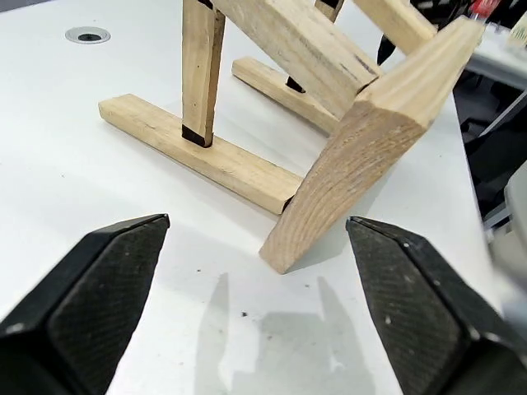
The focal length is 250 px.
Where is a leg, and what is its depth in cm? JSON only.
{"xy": [390, 114], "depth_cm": 9.0}
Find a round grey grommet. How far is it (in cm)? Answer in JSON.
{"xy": [86, 34], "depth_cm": 35.4}
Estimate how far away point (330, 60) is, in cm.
11.2
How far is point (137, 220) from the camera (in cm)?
8.8
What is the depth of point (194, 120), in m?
0.208
